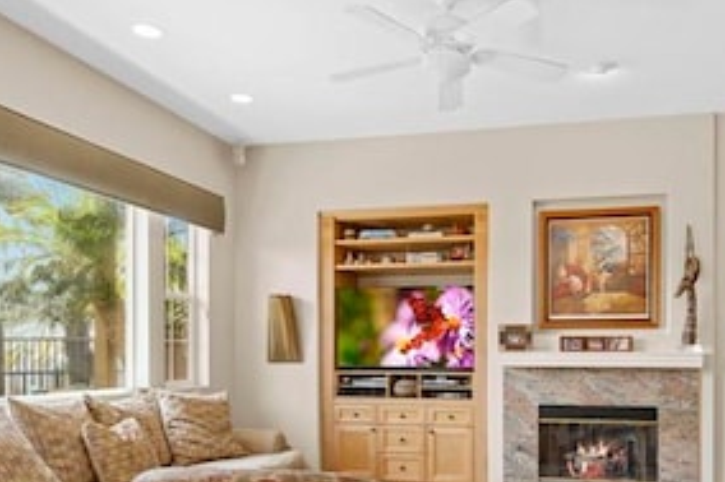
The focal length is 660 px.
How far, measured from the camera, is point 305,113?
540 cm

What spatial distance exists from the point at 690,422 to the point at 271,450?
3.13m

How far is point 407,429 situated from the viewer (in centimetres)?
548

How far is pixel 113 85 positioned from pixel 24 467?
8.92 feet

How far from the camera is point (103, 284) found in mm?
5013

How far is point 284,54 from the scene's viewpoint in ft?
14.4

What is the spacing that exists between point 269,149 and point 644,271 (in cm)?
340

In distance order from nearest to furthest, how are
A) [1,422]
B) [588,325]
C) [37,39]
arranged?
[1,422] < [37,39] < [588,325]

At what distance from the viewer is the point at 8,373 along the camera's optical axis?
166 inches

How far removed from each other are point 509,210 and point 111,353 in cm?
322

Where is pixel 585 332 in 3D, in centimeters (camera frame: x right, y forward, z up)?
(181, 512, -75)

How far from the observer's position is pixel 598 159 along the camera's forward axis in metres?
5.27

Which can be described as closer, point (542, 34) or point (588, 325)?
point (542, 34)

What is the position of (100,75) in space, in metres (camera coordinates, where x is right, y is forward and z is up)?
(-1.66, 4.81, 1.02)

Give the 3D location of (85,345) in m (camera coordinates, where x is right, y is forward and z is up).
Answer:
(-1.87, 4.77, -0.76)

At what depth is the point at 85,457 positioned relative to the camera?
387 cm

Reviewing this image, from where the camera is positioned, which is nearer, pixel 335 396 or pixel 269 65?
pixel 269 65

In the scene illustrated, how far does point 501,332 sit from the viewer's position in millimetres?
5230

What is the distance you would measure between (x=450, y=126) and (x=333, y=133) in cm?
100

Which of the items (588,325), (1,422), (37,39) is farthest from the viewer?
(588,325)

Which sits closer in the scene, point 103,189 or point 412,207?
point 103,189

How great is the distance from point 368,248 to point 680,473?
320 cm

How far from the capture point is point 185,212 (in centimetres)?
541
